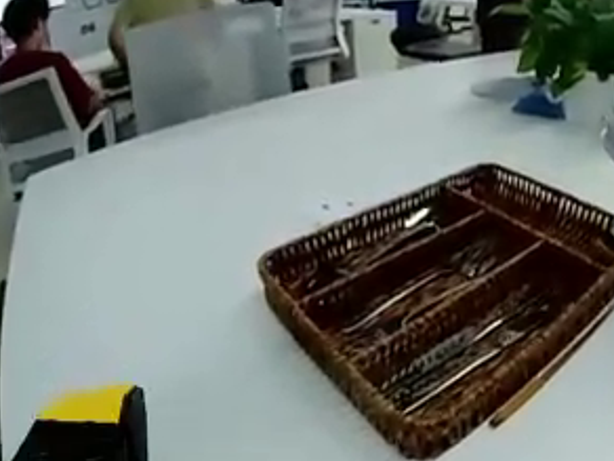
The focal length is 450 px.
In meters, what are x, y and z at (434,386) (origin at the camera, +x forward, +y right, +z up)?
(0.340, 0.099, -0.130)

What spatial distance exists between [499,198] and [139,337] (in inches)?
18.86

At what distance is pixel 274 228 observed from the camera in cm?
58.8

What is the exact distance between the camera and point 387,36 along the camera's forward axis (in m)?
2.905

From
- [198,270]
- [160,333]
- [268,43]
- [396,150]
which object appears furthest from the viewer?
[268,43]

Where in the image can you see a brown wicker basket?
(442,297)

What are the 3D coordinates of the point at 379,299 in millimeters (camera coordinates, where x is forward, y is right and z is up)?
(436, 71, -70)

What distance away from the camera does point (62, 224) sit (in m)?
0.666

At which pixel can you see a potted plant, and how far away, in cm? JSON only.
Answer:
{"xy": [594, 30], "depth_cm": 61.8}

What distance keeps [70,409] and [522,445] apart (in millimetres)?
311

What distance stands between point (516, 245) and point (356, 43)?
2753 mm

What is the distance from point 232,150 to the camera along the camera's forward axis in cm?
84.1

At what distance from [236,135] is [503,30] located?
3.762 feet

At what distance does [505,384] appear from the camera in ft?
0.991

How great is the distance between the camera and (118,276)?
1.745 feet

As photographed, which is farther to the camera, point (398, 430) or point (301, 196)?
point (301, 196)

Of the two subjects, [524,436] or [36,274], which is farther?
[36,274]

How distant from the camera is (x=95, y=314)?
0.472m

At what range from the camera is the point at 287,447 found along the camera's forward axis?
1.036 feet

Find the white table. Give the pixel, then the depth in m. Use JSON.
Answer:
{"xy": [162, 268], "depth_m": 0.539}
